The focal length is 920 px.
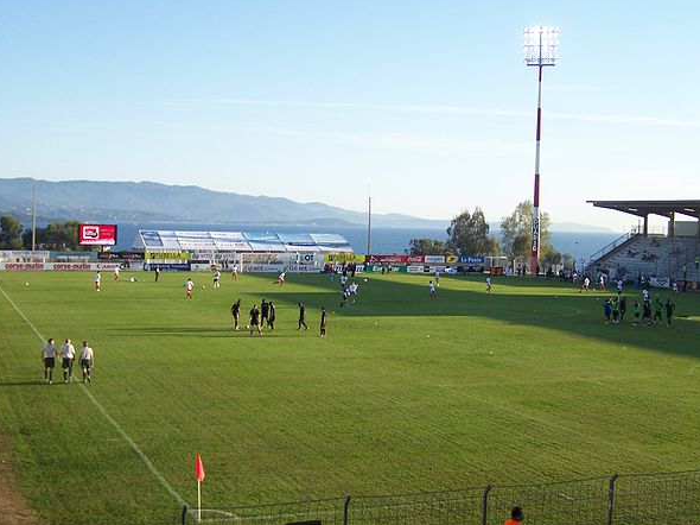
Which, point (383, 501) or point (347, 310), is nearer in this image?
point (383, 501)

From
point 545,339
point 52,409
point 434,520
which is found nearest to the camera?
point 434,520

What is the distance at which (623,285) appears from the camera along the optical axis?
7627cm

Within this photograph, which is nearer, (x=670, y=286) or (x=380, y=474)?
(x=380, y=474)

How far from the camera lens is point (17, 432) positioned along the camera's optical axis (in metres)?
20.0

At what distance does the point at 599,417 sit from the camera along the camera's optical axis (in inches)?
897

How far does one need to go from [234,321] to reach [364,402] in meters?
19.0

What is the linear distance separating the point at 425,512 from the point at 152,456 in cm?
611

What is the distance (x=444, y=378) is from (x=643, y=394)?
5830 mm

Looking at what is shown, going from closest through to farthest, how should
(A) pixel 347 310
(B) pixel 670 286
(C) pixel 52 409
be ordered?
(C) pixel 52 409 < (A) pixel 347 310 < (B) pixel 670 286

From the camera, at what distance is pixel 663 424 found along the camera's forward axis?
2212cm

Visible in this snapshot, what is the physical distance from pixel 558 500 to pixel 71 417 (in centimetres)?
1164

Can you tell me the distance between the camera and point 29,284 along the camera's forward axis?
62944 millimetres

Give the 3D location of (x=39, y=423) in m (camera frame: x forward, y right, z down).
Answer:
(20.96, -7.05, 3.65)

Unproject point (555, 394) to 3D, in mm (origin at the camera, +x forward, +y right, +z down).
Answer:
(25705, 5745, 3694)

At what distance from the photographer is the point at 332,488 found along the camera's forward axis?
52.9 feet

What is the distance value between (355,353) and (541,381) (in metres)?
7.70

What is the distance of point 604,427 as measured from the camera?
21685 millimetres

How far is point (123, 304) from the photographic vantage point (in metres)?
50.1

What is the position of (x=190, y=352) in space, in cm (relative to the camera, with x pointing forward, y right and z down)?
(3251, -562, 316)

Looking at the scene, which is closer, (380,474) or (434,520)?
(434,520)

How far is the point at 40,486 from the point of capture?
52.5 feet

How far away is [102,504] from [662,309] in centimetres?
4469
